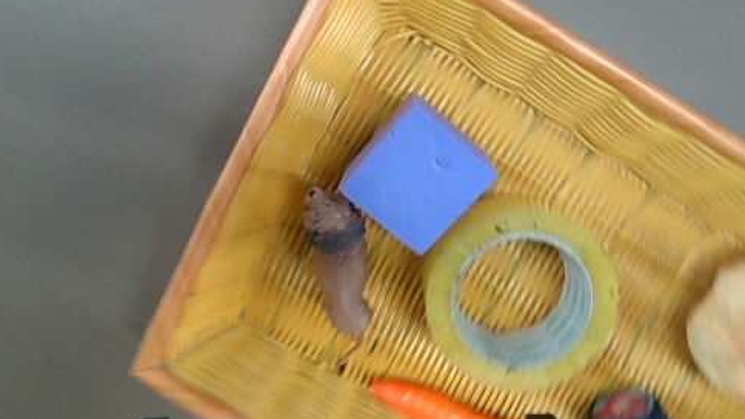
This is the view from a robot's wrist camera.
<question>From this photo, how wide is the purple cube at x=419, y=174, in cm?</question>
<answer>6.2</answer>
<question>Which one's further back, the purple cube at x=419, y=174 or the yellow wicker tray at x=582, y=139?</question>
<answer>yellow wicker tray</answer>
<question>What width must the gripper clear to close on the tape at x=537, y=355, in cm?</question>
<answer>11.4</answer>
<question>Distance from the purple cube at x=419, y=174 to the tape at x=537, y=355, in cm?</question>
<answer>13.7</answer>
